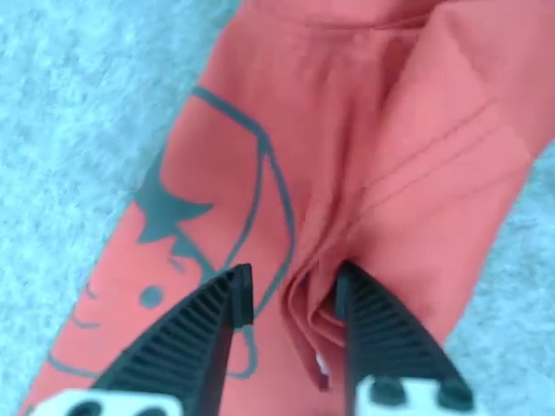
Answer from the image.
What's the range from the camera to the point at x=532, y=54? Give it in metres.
0.114 metres or so.

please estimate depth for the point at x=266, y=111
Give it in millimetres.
Roughly 142 millimetres from the viewpoint.

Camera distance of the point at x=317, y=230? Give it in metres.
0.132 metres or so.

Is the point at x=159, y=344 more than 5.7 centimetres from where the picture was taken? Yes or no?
yes

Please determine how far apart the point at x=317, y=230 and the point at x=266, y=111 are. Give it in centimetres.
4.7 centimetres or so.

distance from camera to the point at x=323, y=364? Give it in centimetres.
Around 13.9 centimetres.

